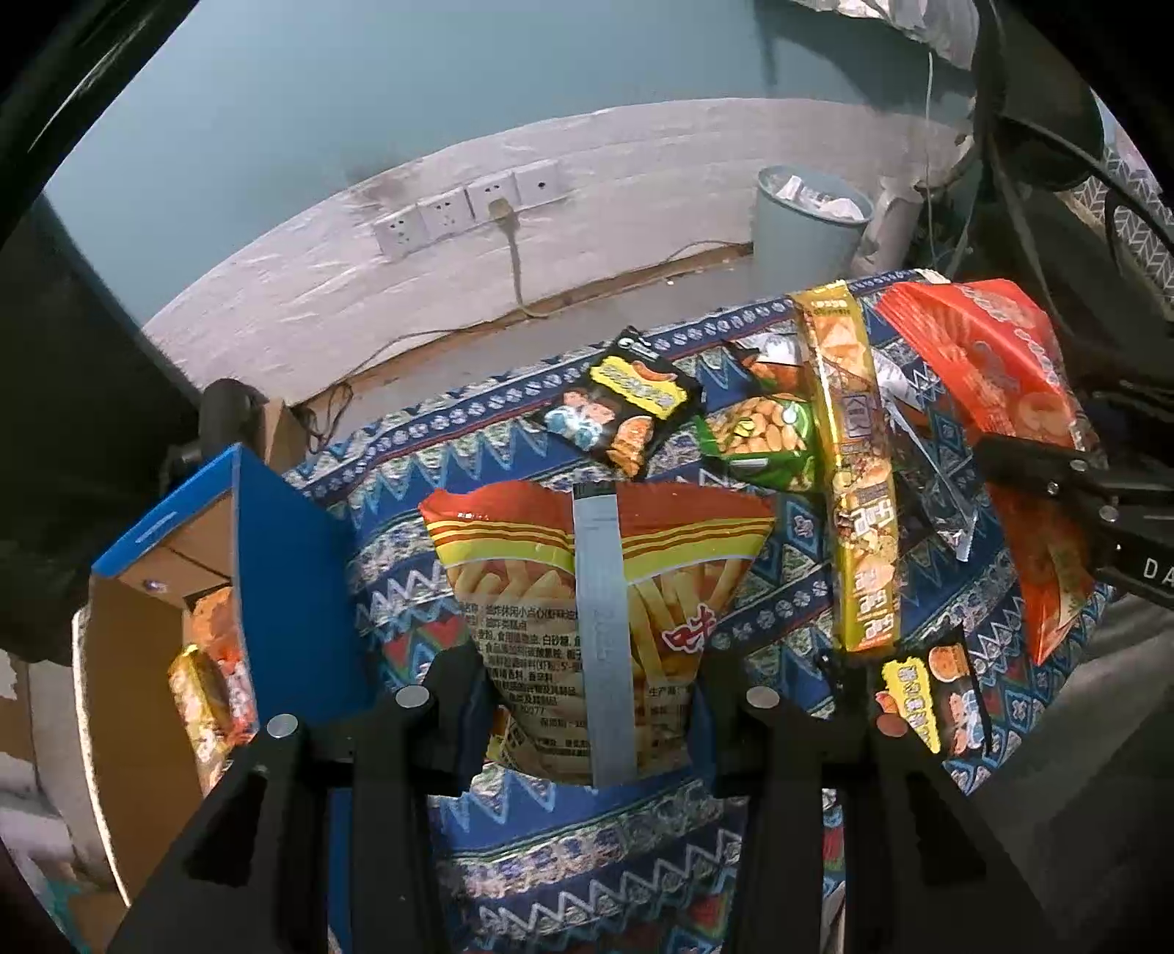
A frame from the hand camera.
### the black snack bag at (617, 412) how wide
A rough figure will do.
69 millimeters

### Which one's further back, the cardboard box at (234, 525) or the black snack bag at (617, 412)?
The more distant is the black snack bag.

